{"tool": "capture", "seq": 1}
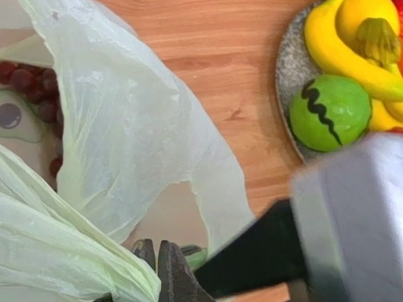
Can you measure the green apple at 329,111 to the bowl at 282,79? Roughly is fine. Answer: Around 0.08 metres.
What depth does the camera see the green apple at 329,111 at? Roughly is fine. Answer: Around 0.51 metres.
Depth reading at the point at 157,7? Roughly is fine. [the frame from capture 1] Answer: Around 0.54 metres.
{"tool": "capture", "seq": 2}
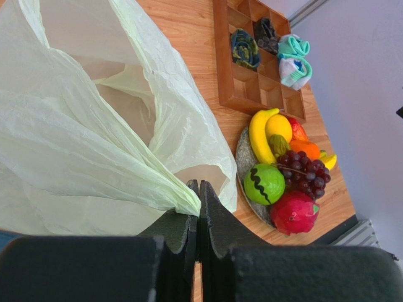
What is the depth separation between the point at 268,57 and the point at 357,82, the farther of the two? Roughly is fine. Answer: Around 0.11 metres.
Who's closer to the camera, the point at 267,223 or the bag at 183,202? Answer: The bag at 183,202.
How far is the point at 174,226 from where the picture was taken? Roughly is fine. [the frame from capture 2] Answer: Around 0.09 metres.
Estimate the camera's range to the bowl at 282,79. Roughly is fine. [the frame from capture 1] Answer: Around 0.58 metres.
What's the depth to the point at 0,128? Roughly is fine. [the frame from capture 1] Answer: Around 0.43 metres.
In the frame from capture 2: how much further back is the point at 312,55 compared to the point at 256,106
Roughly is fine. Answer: Around 0.29 metres.
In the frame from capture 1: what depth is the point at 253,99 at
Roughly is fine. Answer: Around 0.57 metres.
